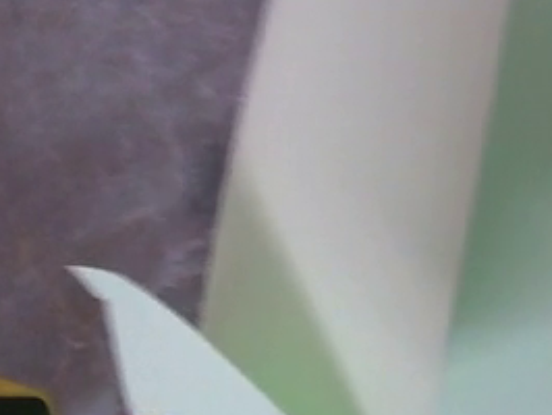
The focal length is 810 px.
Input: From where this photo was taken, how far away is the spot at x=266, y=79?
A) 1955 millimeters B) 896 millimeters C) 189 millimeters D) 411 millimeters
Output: C
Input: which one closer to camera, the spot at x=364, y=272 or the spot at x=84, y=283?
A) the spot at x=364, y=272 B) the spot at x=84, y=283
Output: A
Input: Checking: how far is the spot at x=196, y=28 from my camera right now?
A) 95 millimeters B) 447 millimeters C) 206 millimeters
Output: C
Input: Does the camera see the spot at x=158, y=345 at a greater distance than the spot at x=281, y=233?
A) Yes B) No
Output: A
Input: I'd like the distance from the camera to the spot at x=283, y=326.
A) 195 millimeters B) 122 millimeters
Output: A
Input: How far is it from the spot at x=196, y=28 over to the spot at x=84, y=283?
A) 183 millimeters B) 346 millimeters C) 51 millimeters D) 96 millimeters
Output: D
